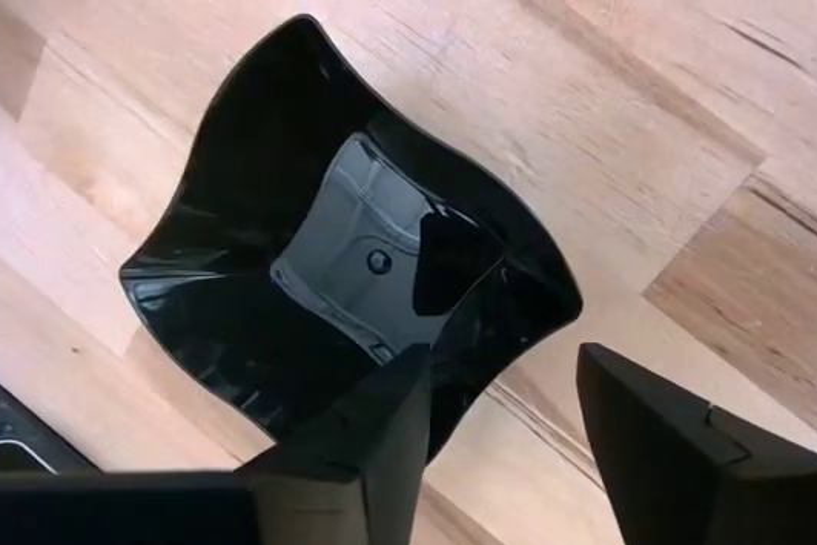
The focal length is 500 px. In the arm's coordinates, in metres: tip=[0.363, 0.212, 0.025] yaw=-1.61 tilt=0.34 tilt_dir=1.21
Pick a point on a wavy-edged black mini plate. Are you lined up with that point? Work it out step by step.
Wavy-edged black mini plate: at (347, 263)
Going straight down, the gripper lands at: (536, 318)
Error right in the picture ≈ -0.052 m
Error up in the picture ≈ 0.013 m
Picture right, in the arm's axes = (cos(yaw), sin(yaw)) = (cos(-1.61), sin(-1.61)) = (-0.039, -0.999)
Picture up, in the arm's axes = (-sin(yaw), cos(yaw)) = (0.999, -0.039)
Move = error right × picture right + error up × picture up = -0.052 × (-0.039, -0.999) + 0.013 × (0.999, -0.039) = (0.015, 0.051) m
Target = tip + move = (0.363, 0.212) + (0.015, 0.051) = (0.378, 0.263) m
Length of the move = √(0.015² + 0.051²) = 0.053 m
Lined up (within 0.02 m)? 0.053 ≥ 0.02, so no
